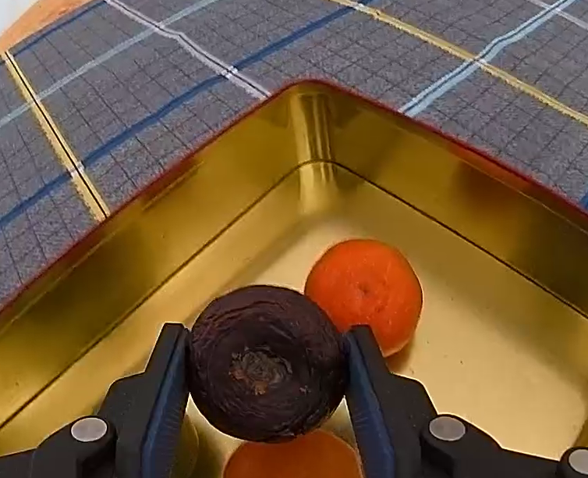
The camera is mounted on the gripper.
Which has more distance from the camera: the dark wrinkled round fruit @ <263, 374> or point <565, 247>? point <565, 247>
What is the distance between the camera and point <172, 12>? 34.4 cm
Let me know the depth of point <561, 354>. 15.2 cm
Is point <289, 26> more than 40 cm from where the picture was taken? no
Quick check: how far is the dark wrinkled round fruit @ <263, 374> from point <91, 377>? 10.2 cm
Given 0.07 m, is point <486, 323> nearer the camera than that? no
